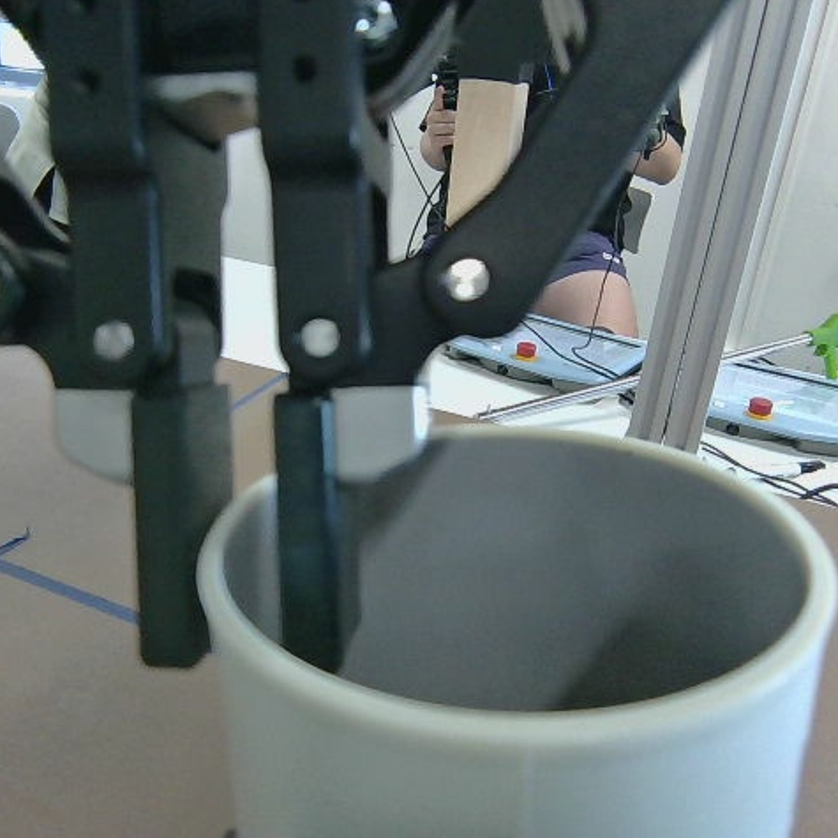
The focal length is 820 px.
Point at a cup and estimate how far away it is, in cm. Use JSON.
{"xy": [546, 750], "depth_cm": 8.2}
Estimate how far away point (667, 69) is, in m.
0.090
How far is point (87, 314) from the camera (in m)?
0.105
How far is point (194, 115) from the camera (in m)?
0.107
